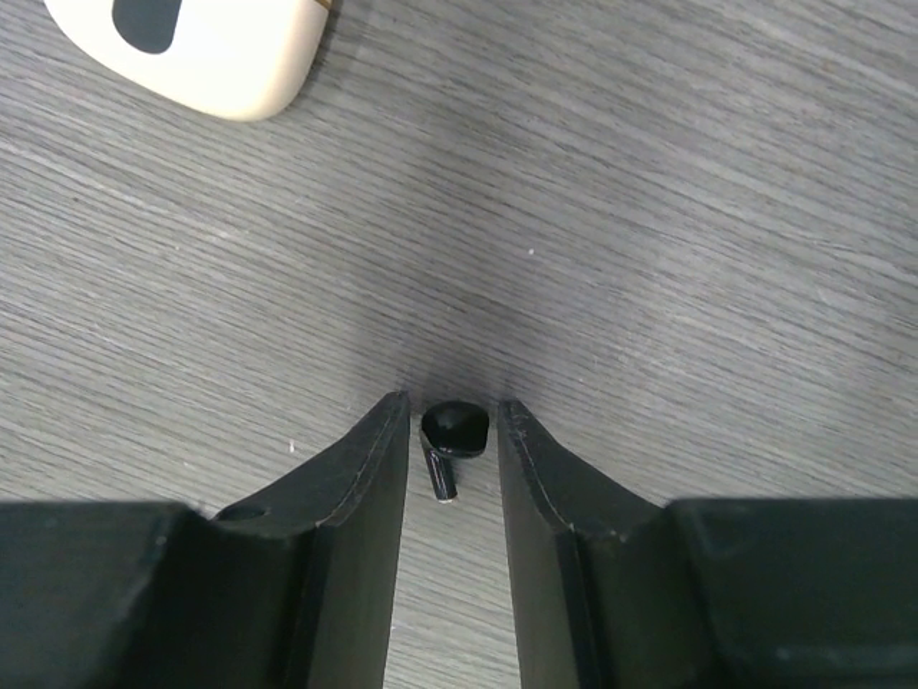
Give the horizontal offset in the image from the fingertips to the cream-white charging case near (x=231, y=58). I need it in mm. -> left 41
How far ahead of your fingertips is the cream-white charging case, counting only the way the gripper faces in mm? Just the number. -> 28
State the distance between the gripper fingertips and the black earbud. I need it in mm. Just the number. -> 4
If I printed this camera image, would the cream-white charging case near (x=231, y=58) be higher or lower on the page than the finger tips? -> higher
